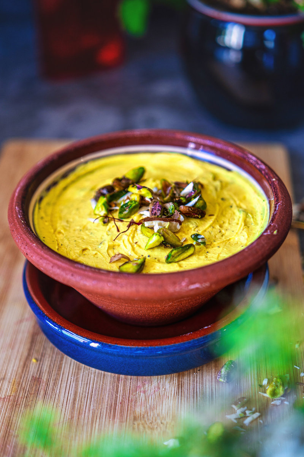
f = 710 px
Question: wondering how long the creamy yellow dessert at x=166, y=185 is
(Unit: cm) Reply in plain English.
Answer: The actual length of the creamy yellow dessert at x=166, y=185 is close to 13.1 cm.

